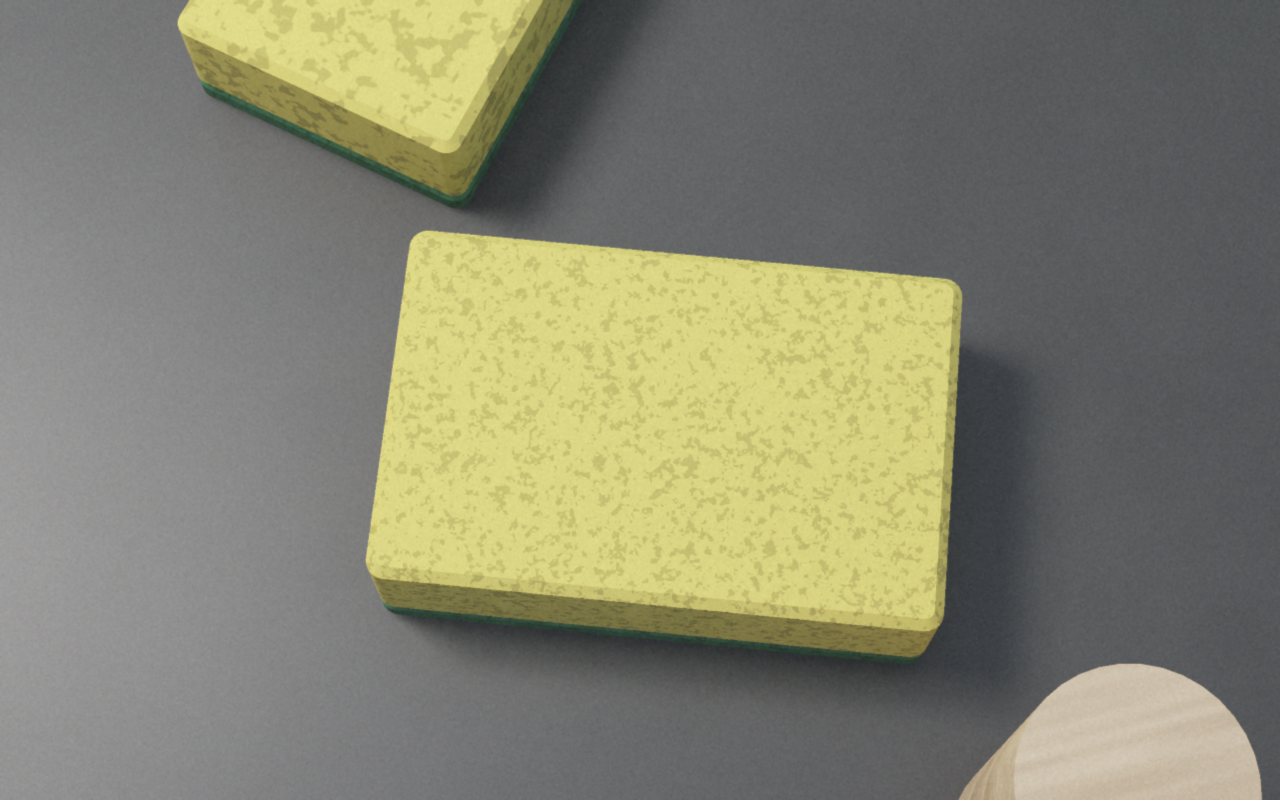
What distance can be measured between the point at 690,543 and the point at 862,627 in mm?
37

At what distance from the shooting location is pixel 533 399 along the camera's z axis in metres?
0.448

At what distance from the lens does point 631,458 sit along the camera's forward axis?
0.445 m

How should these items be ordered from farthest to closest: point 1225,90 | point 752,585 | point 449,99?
point 1225,90, point 449,99, point 752,585

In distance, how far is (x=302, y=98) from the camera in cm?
47.8

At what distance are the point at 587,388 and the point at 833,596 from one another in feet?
0.207

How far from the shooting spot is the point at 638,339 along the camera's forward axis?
452 mm

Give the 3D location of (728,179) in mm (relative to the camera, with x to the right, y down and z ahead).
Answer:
(19, -48, 500)

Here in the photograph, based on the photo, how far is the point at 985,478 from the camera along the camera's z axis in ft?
1.571

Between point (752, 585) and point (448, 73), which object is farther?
point (448, 73)

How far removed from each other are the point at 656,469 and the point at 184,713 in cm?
10.9

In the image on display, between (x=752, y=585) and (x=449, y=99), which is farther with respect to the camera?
(x=449, y=99)

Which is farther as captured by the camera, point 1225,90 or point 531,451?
point 1225,90

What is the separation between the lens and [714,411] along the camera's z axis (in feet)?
1.469

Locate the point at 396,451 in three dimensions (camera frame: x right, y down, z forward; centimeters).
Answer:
(-4.7, 1.0, 44.5)

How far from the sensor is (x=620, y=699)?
1.522 feet

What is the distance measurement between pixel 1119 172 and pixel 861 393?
94mm

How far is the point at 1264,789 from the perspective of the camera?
45.9 cm

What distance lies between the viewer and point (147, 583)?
0.471 metres

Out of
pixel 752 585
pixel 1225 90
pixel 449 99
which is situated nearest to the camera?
pixel 752 585

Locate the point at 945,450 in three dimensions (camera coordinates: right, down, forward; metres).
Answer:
(0.060, 0.010, 0.446)

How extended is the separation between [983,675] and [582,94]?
154 millimetres
